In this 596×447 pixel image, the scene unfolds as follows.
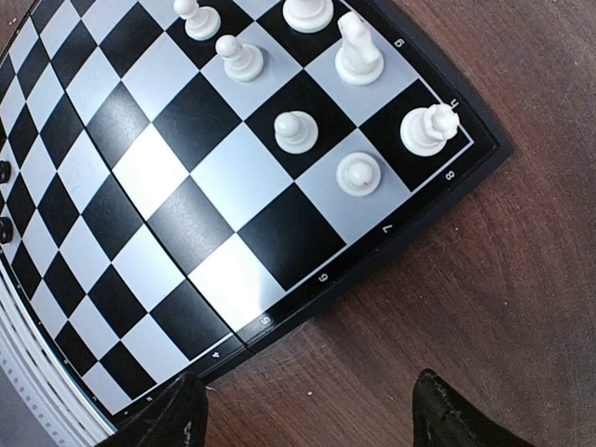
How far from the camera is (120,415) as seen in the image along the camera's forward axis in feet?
0.512

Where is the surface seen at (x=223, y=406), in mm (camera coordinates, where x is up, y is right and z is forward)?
(-108, -47, 159)

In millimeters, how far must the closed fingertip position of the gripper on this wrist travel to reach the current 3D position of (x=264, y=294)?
46

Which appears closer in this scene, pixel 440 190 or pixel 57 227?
pixel 440 190

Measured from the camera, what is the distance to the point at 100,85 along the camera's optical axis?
0.127 meters

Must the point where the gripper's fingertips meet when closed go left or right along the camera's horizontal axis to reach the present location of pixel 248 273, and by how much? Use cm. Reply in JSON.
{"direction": "left", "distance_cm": 2.4}

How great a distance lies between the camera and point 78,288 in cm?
14.5

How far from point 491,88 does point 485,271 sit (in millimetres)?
84

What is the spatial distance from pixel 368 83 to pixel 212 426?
0.203 metres

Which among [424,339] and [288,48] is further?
[424,339]

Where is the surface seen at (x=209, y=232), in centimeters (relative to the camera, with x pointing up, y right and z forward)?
(-0.5, -3.9, 12.7)

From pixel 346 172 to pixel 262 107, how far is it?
0.042 metres

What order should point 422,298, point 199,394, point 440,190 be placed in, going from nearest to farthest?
point 199,394 < point 440,190 < point 422,298

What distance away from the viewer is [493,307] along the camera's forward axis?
0.130m

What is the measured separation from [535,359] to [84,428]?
13.60 inches

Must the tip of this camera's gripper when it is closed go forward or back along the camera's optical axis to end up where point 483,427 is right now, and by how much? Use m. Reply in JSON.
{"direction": "back", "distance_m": 0.038}

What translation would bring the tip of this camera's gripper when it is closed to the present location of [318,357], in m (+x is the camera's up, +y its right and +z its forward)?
(-0.012, 0.006, 0.053)

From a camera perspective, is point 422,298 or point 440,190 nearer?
point 440,190

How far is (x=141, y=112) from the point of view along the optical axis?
125 millimetres

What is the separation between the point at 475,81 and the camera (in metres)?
0.118

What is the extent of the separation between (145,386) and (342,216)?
14.3 cm

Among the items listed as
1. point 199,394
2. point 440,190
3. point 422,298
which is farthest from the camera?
point 422,298

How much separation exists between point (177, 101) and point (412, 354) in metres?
0.159

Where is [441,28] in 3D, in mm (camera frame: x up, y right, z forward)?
(88, 64, 117)

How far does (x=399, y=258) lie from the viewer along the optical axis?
0.134 metres

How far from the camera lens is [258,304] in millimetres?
129

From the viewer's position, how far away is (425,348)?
137 mm
